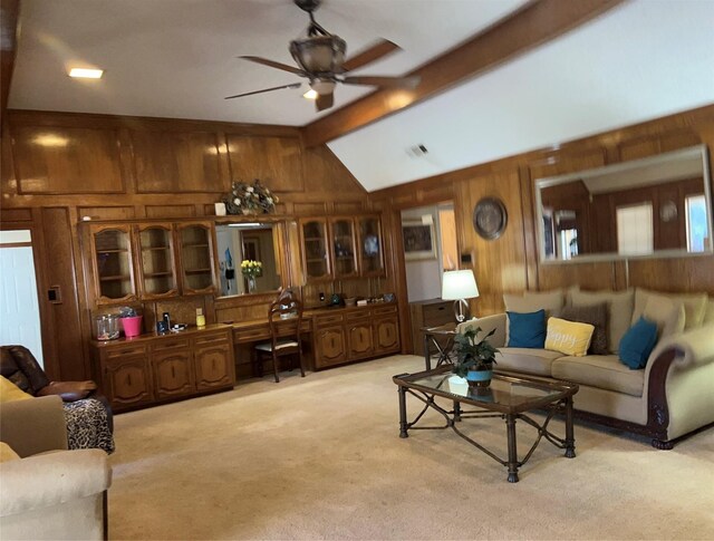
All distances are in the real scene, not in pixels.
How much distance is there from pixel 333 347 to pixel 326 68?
392cm

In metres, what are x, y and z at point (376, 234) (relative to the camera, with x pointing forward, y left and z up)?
(7.35, -0.27, 0.49)

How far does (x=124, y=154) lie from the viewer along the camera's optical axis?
18.9 feet

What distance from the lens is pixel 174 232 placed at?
19.1ft

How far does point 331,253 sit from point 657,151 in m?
3.88

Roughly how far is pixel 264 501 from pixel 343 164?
5.01 metres

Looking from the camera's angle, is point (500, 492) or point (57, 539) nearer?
point (57, 539)

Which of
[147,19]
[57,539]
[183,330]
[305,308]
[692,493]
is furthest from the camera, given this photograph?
[305,308]

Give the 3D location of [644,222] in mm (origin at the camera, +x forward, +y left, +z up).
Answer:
(4457, -2407, 402)

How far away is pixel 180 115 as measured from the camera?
589 centimetres

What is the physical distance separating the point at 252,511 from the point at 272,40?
3.27 meters

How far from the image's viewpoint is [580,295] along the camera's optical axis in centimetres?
477

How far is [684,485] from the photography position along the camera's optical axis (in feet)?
9.49

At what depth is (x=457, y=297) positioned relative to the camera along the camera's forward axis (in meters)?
5.56

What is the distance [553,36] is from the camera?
3598 millimetres

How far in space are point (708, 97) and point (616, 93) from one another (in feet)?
2.05

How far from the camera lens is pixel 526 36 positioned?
12.4 ft

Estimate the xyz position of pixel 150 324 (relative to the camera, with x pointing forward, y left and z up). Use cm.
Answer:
(586, 228, -59)

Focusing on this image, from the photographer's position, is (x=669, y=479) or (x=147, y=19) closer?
(x=669, y=479)

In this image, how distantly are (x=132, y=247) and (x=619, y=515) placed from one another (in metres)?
4.90

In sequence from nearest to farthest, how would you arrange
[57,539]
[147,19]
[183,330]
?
[57,539]
[147,19]
[183,330]

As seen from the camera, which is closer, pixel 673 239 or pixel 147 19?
pixel 147 19

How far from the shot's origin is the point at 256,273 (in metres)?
6.56
